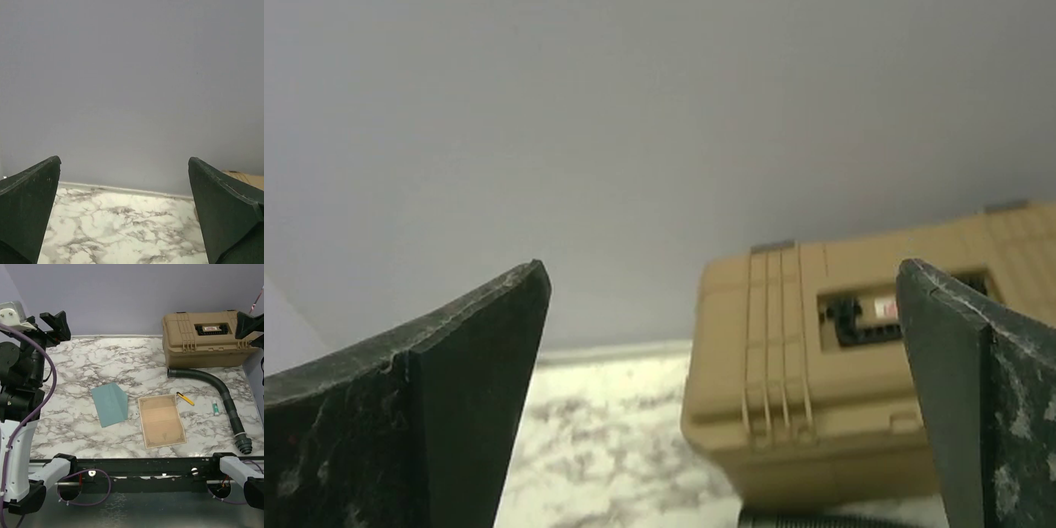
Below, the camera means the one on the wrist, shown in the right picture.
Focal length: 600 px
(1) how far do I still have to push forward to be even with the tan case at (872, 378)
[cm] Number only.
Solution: 13
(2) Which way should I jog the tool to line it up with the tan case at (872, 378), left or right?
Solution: right
